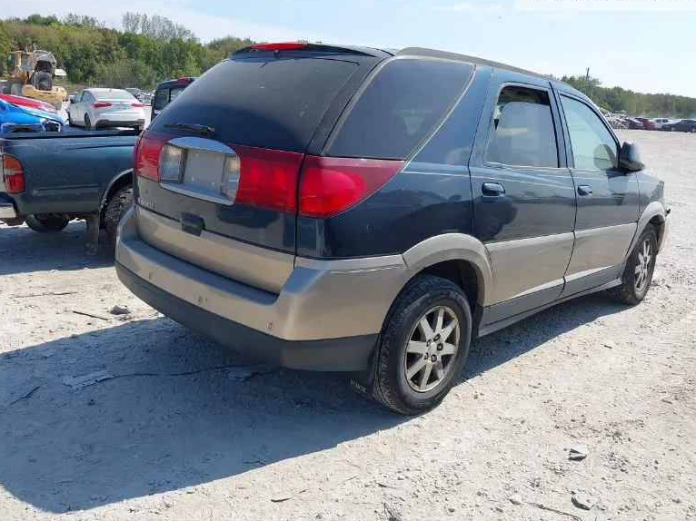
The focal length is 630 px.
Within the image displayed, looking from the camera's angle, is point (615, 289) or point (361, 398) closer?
point (361, 398)

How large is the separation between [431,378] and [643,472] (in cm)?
115

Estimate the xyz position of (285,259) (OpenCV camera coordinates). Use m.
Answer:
(-0.29, -0.01, 2.93)

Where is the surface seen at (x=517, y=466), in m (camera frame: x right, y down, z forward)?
(0.83, 1.01, 3.12)

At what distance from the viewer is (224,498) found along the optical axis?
2720mm

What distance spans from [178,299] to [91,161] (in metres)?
3.24

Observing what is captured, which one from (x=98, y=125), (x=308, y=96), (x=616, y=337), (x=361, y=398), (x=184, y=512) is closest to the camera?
(x=184, y=512)

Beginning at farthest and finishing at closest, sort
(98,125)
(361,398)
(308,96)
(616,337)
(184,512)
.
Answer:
(98,125) → (616,337) → (361,398) → (308,96) → (184,512)

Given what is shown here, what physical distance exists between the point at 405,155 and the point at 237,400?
166 centimetres

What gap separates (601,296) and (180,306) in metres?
4.30

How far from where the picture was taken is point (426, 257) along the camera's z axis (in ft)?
10.6

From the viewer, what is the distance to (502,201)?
3.69 meters

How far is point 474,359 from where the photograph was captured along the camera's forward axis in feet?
14.5

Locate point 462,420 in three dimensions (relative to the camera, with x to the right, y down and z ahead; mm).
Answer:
(637, 896, 3546)

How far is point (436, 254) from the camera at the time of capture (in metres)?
3.29

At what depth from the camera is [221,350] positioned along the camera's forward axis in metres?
4.20

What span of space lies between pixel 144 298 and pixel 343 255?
1.36 metres

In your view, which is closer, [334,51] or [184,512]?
[184,512]

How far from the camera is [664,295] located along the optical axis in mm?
6248

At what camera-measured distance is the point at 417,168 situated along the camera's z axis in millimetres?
3207

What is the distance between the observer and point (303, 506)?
2.70 m

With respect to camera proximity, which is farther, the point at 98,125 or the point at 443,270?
the point at 98,125

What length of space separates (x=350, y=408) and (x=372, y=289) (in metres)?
0.90
